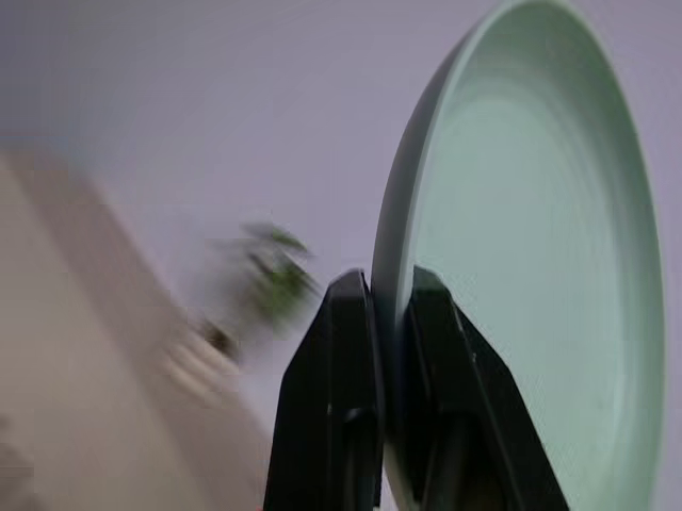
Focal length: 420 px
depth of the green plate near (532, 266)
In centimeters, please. 15.5cm
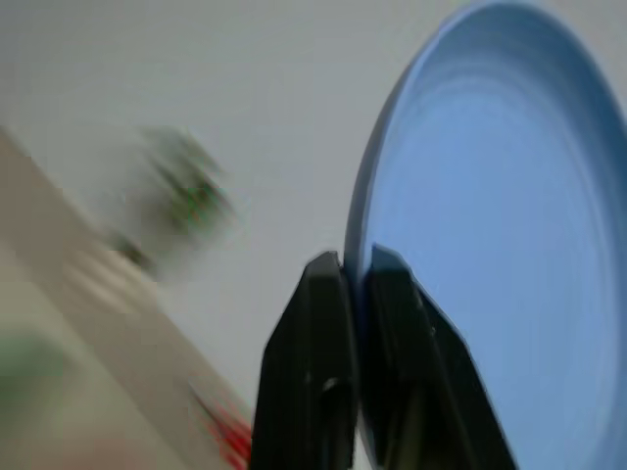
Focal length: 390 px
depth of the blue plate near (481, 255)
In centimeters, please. 14.1cm
